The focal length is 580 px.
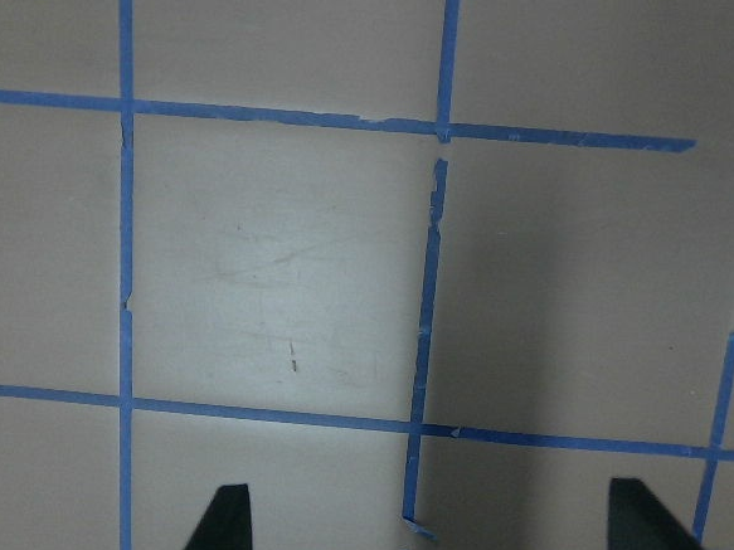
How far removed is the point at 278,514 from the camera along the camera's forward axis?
49.4cm

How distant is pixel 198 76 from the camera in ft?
1.442

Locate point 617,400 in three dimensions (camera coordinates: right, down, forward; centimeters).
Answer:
(20.0, 10.0, 46.0)

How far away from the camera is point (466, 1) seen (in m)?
0.419

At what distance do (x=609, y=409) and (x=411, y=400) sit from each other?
0.159 meters

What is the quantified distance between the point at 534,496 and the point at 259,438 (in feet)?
0.761

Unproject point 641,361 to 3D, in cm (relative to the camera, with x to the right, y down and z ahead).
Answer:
(21.6, 6.8, 45.3)

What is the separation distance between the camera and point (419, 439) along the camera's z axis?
47.5cm

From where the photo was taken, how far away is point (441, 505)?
0.483 meters

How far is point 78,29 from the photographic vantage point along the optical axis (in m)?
0.440

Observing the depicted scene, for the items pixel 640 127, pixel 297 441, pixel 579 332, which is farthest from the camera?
pixel 297 441

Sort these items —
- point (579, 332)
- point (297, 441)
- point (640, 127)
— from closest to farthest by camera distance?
point (640, 127) → point (579, 332) → point (297, 441)

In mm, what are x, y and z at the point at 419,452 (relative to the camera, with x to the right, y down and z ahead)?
(43, 146, 477)

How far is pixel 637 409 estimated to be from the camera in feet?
1.508

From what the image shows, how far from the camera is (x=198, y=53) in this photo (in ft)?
1.434

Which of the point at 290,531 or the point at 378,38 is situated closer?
the point at 378,38

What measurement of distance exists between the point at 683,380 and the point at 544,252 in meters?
0.152

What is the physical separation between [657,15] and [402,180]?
0.215 metres

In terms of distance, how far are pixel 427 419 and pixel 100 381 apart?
27.1 centimetres

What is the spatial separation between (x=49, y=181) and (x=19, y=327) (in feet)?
0.404

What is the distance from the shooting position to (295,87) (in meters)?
0.436

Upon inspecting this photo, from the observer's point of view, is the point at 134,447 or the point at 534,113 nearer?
the point at 534,113

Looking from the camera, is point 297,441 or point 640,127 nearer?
point 640,127
